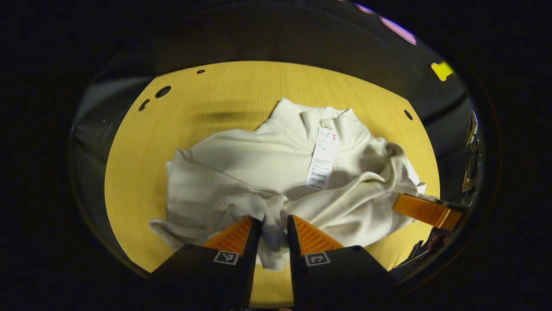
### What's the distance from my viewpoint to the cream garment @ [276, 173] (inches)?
It's roughly 8.8 in from the lens.

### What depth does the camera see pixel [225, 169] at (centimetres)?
21.1 cm.

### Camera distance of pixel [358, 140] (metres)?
It's about 0.261 m away.

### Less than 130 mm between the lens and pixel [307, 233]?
yes

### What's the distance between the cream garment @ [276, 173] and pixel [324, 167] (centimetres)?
The distance is about 8.8 cm.

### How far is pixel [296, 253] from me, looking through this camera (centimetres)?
Depth: 7.2 cm.

